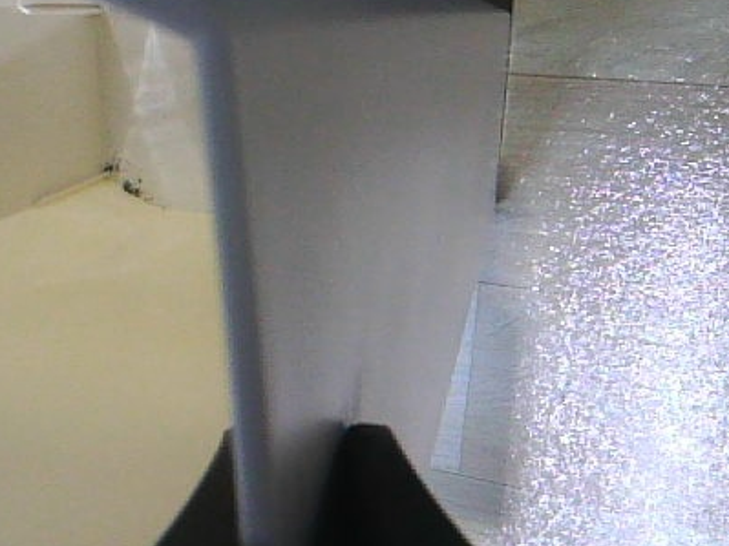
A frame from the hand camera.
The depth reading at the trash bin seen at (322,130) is 10 cm.
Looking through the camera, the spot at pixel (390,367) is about 16 cm away.
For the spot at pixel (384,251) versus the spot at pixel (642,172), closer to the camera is the spot at pixel (384,251).
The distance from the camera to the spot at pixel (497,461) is 62 cm.
